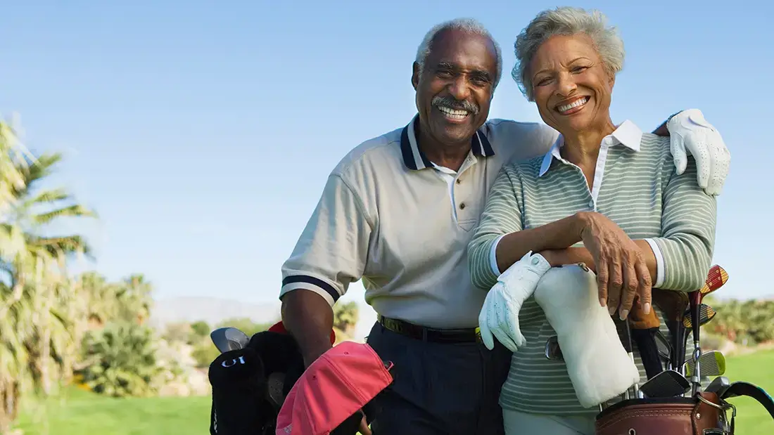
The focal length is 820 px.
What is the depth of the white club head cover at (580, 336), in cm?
210.2
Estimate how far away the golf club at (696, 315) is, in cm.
230.7
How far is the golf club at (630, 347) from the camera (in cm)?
226.6
